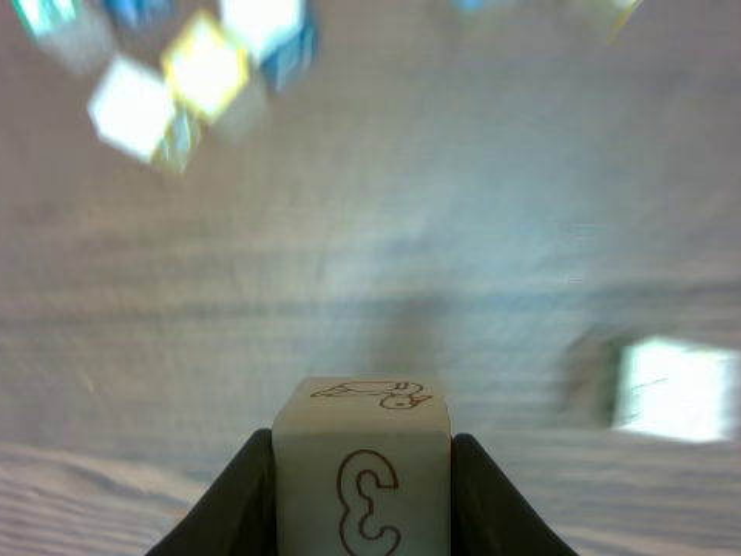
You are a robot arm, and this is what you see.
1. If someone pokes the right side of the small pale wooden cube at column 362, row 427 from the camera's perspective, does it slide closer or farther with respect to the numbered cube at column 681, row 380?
farther
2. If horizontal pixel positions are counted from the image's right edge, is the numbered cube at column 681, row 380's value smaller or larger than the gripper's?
smaller
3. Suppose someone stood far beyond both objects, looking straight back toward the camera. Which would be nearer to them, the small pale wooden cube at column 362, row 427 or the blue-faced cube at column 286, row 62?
the blue-faced cube
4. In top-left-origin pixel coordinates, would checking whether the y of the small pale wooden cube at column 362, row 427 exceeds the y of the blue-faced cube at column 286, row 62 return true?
yes
